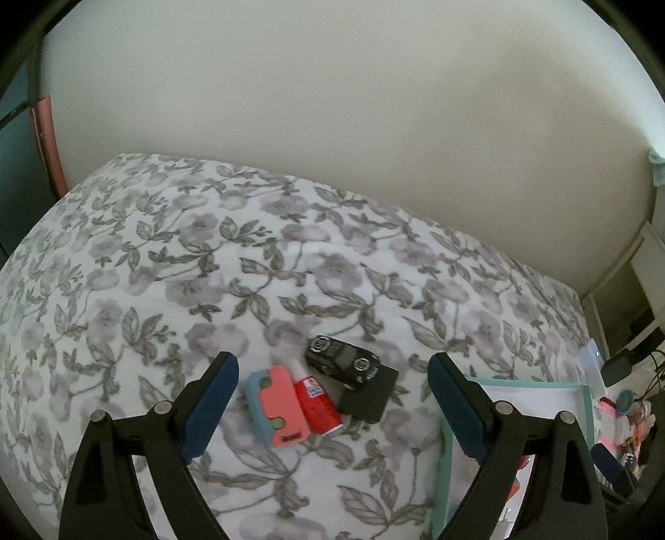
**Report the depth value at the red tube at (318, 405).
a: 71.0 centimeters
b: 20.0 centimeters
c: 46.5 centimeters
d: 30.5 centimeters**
b

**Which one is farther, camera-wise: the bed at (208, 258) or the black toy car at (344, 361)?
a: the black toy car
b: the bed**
b

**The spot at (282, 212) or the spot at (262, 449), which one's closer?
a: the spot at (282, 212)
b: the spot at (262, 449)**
b

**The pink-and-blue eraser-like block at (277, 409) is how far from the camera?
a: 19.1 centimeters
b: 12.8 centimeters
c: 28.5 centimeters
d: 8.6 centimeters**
a

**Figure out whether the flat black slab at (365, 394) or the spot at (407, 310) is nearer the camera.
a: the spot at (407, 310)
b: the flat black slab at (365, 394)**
b

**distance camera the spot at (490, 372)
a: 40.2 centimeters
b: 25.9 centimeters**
b

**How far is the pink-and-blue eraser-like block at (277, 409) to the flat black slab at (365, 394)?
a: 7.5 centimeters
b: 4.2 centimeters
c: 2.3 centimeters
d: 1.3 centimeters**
a

